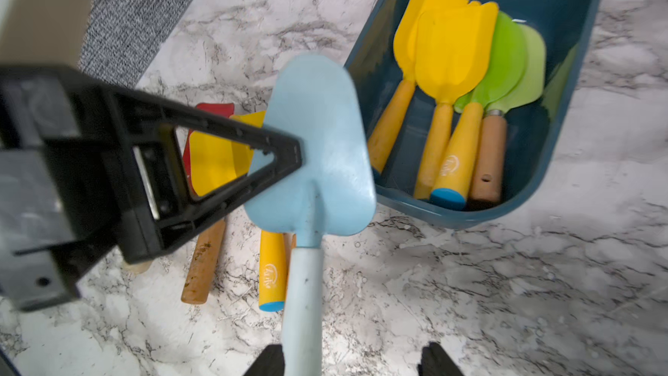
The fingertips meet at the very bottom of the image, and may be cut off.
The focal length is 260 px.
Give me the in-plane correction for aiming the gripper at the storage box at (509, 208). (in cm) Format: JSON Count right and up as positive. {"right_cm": 9.5, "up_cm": 2.3}
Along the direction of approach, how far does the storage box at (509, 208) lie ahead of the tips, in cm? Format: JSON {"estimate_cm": 7.8}
